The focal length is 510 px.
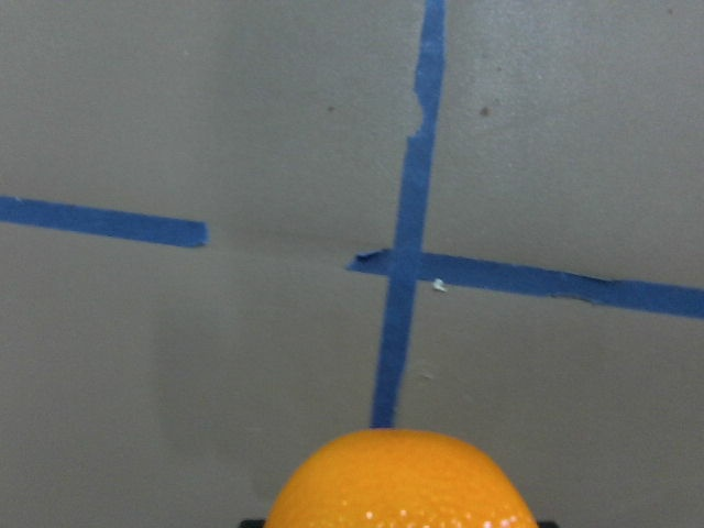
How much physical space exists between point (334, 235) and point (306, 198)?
1.7 centimetres

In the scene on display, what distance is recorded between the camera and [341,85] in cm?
18.6

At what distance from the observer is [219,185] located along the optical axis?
187 mm

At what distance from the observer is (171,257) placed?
187 millimetres

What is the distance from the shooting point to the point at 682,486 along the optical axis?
164mm

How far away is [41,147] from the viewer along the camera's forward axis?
0.195 metres

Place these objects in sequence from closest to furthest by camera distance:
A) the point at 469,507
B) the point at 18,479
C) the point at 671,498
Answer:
the point at 469,507, the point at 671,498, the point at 18,479

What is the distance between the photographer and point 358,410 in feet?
0.576

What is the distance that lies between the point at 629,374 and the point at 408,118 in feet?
0.378

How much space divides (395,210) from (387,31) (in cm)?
6.7

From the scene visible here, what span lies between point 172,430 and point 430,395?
0.092m

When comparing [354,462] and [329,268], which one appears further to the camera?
[329,268]

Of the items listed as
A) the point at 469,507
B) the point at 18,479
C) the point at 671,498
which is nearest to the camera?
the point at 469,507

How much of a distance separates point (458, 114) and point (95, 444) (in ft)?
0.578

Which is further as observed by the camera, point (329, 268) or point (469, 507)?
point (329, 268)

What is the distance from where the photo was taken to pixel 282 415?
178mm

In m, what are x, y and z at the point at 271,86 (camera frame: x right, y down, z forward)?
(-0.031, -0.065, 0.189)

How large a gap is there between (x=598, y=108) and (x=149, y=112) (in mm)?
164

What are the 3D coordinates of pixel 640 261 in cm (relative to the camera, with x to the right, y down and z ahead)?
(9.7, 0.0, 17.1)

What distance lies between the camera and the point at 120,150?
192mm

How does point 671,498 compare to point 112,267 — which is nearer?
point 671,498

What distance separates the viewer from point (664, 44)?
0.582ft

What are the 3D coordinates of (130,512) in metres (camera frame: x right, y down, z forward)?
(-0.079, 0.088, 0.180)
